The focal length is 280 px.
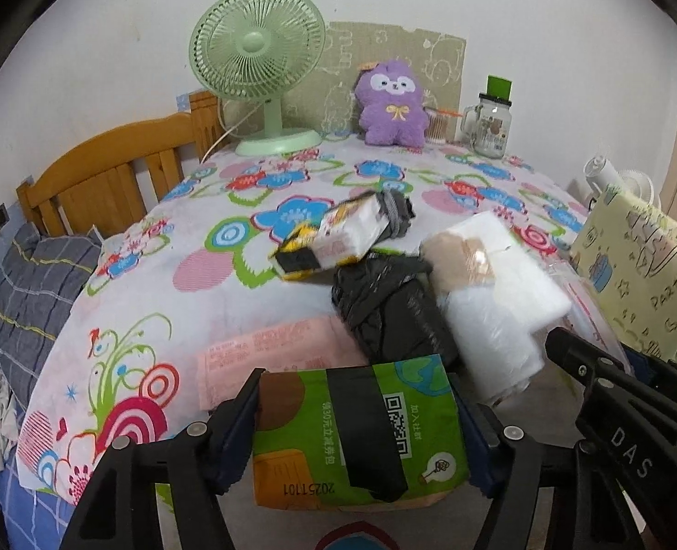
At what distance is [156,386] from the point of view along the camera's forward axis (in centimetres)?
13.4

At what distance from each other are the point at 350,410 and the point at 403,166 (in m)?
0.397

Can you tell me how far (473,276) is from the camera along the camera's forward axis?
0.436 ft

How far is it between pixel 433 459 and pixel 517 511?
39 millimetres

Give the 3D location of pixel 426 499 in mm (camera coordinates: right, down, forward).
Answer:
(27, 70, 66)

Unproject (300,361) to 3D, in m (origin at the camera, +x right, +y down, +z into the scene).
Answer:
(-0.020, 0.044, 0.140)

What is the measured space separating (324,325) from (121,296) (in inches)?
7.31

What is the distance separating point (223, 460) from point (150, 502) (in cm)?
3.2

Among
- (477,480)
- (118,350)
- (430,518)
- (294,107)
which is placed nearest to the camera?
(477,480)

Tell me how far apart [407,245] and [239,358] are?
0.162m

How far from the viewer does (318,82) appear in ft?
1.754

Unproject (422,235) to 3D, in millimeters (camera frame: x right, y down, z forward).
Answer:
(76, -37, 250)

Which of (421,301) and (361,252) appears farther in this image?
(361,252)

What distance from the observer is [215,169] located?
1.395 feet

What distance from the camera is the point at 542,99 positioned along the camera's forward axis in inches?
19.85

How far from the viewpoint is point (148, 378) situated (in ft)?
0.450

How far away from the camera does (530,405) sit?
119 millimetres

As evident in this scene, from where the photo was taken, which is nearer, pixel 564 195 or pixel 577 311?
pixel 577 311

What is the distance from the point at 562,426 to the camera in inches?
4.13

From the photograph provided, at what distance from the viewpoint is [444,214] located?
11.14 inches

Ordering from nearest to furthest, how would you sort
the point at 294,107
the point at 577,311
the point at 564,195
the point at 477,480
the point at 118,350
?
the point at 477,480
the point at 577,311
the point at 118,350
the point at 564,195
the point at 294,107
